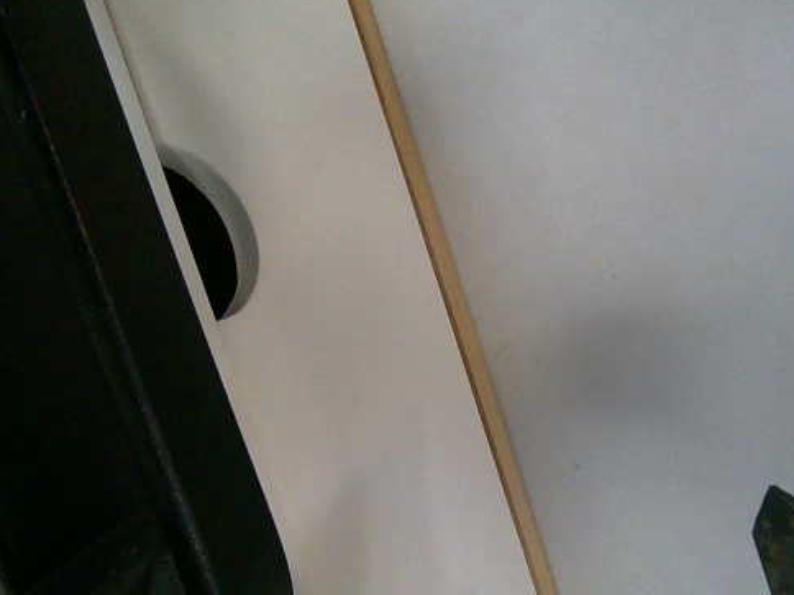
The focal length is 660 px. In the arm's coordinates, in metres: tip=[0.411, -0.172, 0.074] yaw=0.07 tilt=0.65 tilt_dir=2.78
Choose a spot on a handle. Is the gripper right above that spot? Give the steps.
Handle: pixel (43, 305)
Spot straight below the gripper: (677, 358)
Offset right in the image ≈ -0.041 m
Offset up in the image ≈ 0.030 m
Image right, in the arm's axes = (cos(yaw), sin(yaw)) = (cos(0.07), sin(0.07)) = (0.998, 0.070)
Image up, in the arm's axes = (-sin(yaw), cos(yaw)) = (-0.070, 0.998)
Move = offset right × image right + offset up × image up = -0.041 × (0.998, 0.070) + 0.030 × (-0.070, 0.998) = (-0.043, 0.027) m
Goal = tip + move = (0.411, -0.172) + (-0.043, 0.027) = (0.368, -0.145) m
Distance to move = √((-0.043)² + 0.027²) = 0.051 m
Lined up (within 0.02 m)? 0.051 ≥ 0.02, so no
